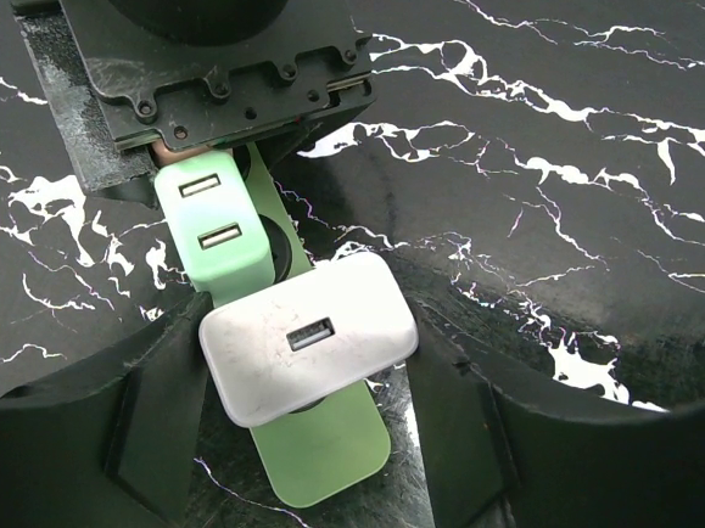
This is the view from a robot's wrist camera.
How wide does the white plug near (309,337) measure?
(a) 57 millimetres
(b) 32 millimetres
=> (b)
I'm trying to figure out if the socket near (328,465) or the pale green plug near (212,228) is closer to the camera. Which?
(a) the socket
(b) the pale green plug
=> (b)
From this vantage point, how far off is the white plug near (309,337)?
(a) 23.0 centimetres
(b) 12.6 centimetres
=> (b)
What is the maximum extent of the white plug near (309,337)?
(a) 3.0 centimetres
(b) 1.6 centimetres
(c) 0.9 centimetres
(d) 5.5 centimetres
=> (d)
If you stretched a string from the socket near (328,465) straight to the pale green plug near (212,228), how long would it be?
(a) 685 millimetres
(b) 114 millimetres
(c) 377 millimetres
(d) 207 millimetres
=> (b)
